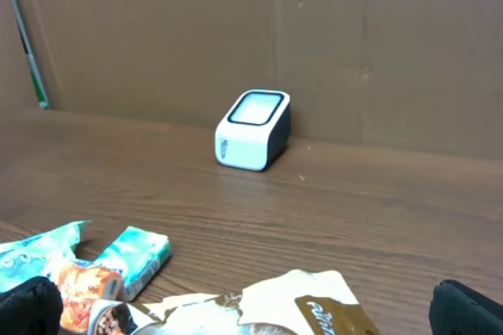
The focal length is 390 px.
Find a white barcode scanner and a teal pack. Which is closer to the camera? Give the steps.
White barcode scanner: at (253, 132), depth ≈ 56.1 cm
Teal pack: at (8, 262), depth ≈ 37.8 cm
Depths: 37.8 < 56.1
Closer to the camera: teal pack
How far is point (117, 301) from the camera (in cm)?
33.6
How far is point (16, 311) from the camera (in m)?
0.078
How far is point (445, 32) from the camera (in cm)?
51.8
